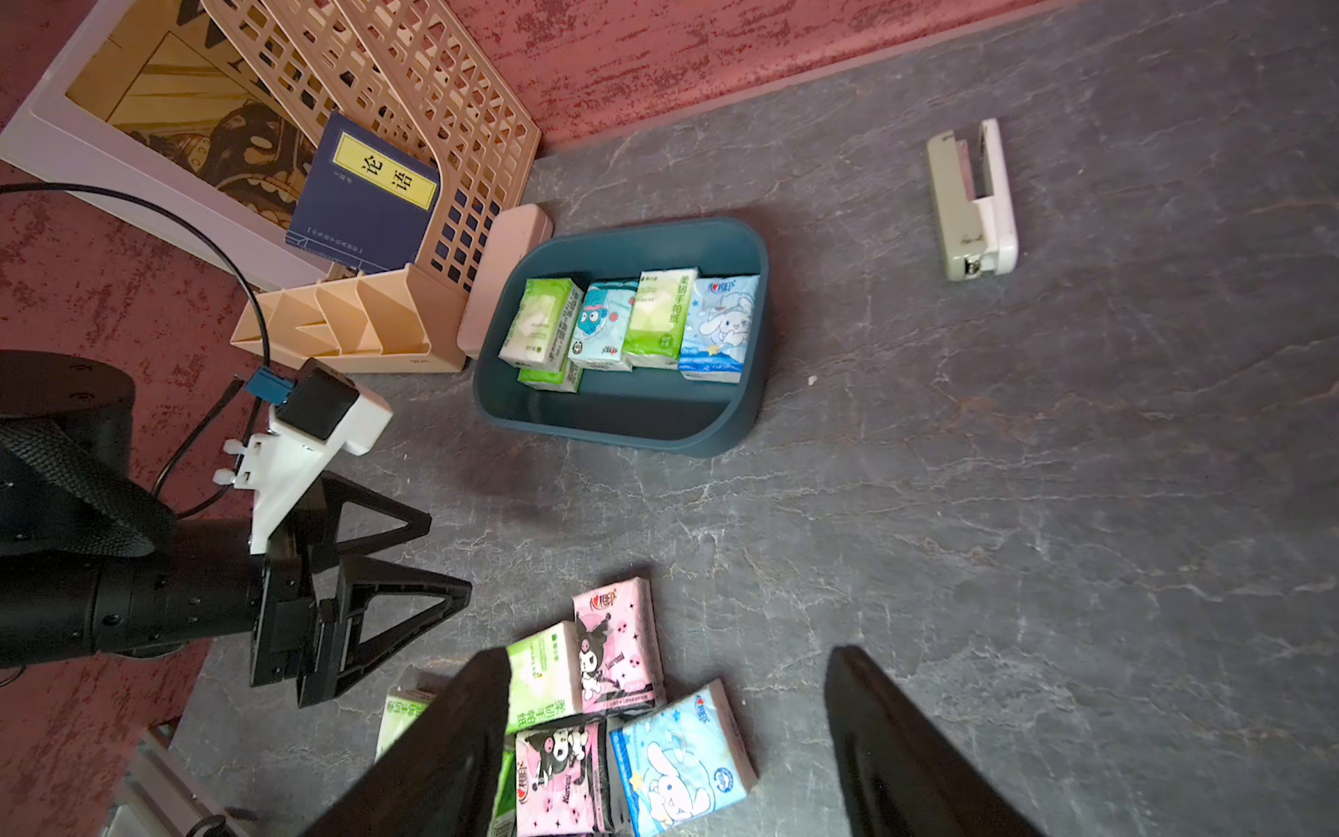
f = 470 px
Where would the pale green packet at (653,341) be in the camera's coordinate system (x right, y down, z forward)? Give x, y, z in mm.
[-6, -50, 369]
